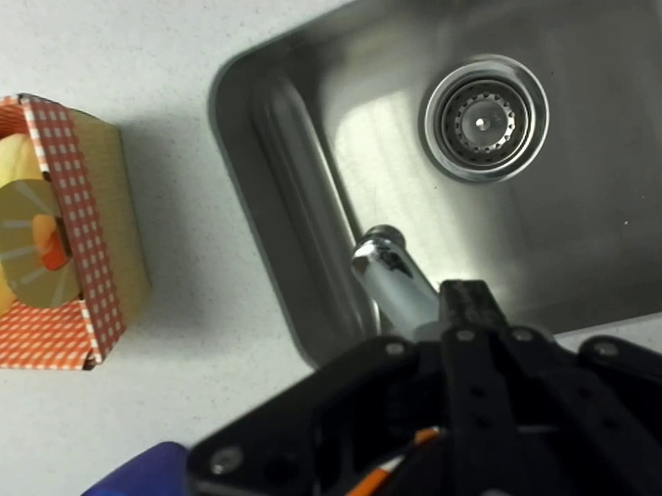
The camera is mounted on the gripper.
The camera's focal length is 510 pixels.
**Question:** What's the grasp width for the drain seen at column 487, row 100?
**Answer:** 11.9 cm

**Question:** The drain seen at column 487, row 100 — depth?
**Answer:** 49.4 cm

